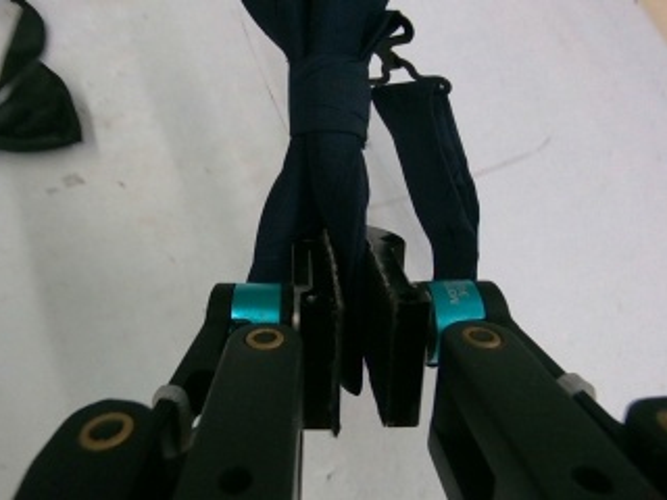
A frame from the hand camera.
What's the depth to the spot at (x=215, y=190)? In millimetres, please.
I'd estimate 203 mm.
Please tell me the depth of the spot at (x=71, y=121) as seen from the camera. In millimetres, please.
Roughly 185 mm from the viewpoint.
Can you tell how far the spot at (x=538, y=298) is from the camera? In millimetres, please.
220 mm or so.
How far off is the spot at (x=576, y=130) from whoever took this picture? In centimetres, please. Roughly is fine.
It's 25 cm away.
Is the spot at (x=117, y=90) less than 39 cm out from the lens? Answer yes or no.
Yes
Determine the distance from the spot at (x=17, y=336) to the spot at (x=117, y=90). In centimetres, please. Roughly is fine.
Roughly 12 cm in a straight line.
